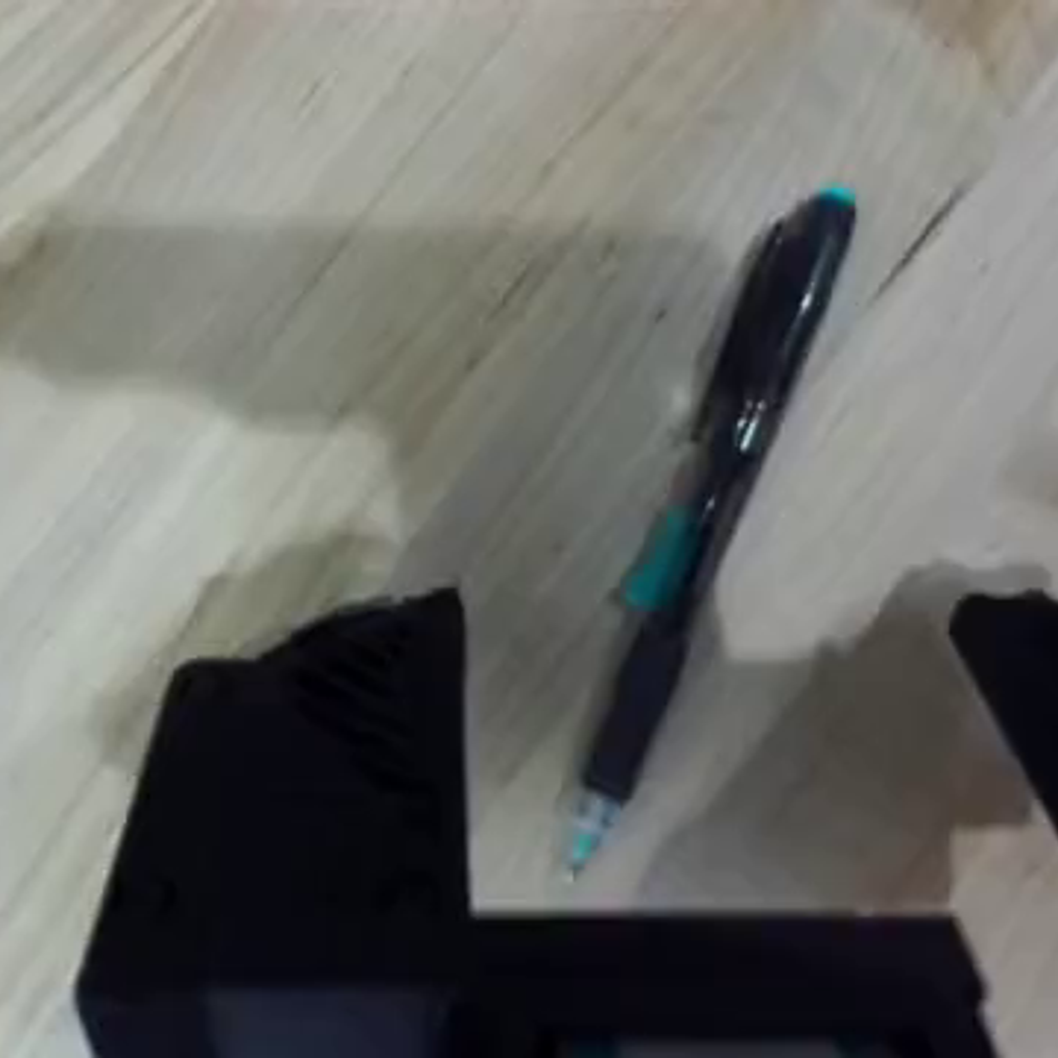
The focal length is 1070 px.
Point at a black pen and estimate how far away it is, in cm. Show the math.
Location: (794, 265)
Endpoints: (567, 858), (824, 192)
Apparent size = √((824 - 567)² + (858 - 192)²) = 714 px
Physical size ≈ 14.3 cm
Distance from the camera = focal length × physical size / apparent size = 1070 × 14.3 / 714 = 21.4 cm
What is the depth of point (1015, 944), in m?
0.235
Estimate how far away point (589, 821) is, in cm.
21.4
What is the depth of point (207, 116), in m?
0.204
